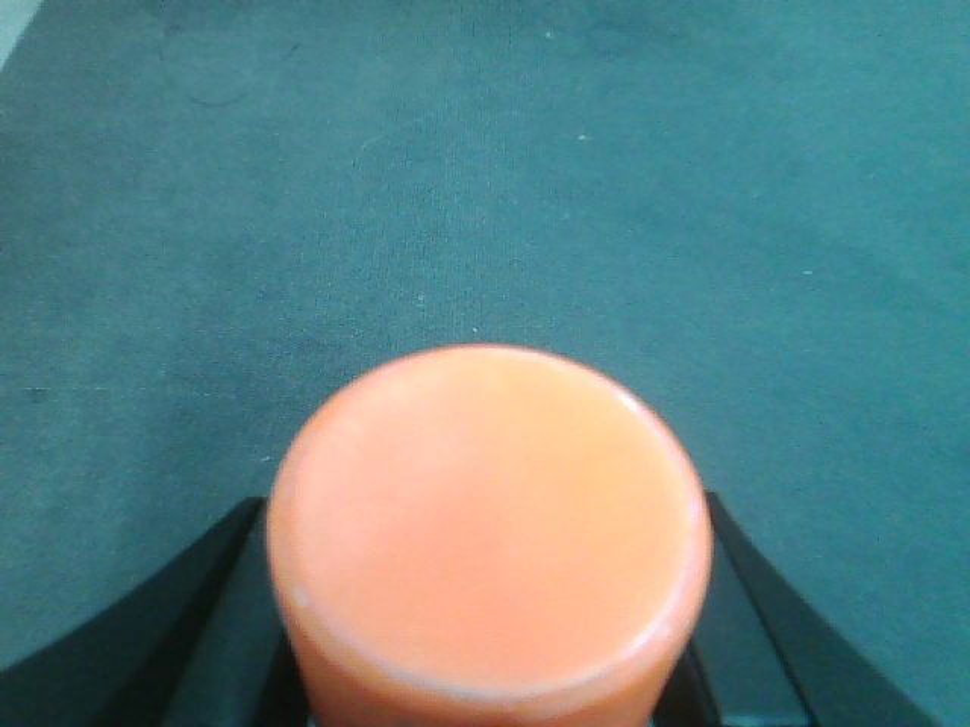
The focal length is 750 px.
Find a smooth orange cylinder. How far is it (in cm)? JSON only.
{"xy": [490, 526], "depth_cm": 7.6}
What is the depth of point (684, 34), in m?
0.601
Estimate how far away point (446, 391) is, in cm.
8.9
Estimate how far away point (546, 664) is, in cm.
6.5
